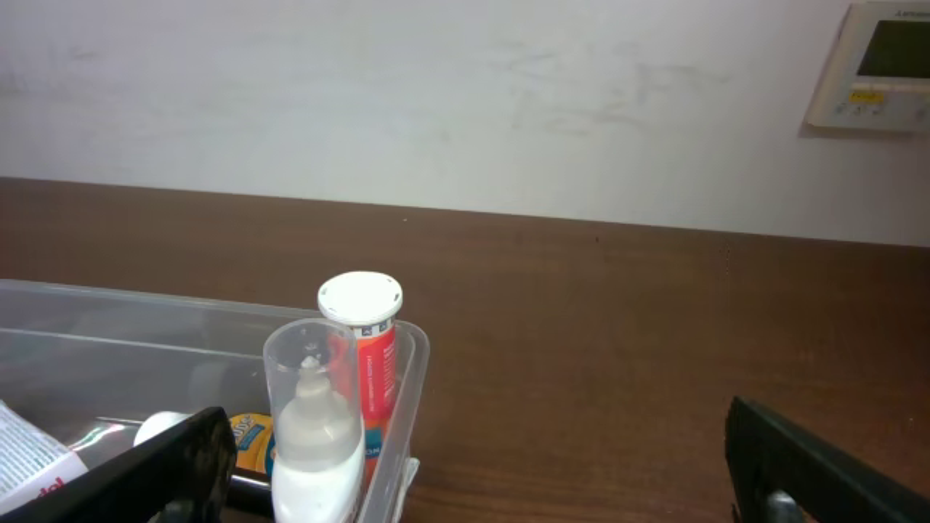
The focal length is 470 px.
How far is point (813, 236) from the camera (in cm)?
60.0
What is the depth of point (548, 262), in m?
0.52
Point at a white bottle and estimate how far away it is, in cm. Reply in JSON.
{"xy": [311, 363], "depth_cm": 15.3}
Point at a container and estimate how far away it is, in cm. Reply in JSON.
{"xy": [118, 356], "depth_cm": 27.4}
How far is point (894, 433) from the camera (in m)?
0.32
